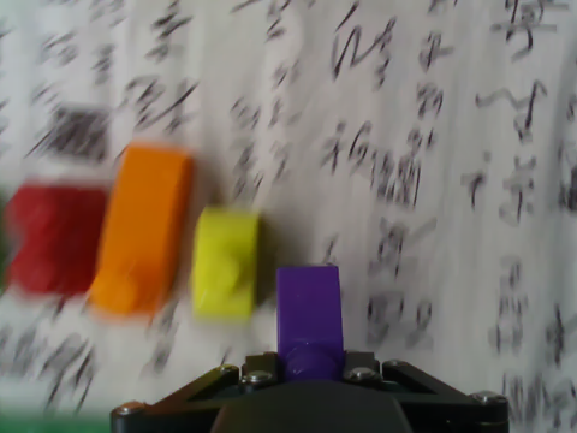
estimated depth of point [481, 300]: 0.320 m
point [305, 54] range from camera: 0.311 m
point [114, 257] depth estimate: 0.281 m
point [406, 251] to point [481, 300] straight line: 0.053 m
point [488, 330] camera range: 0.321 m
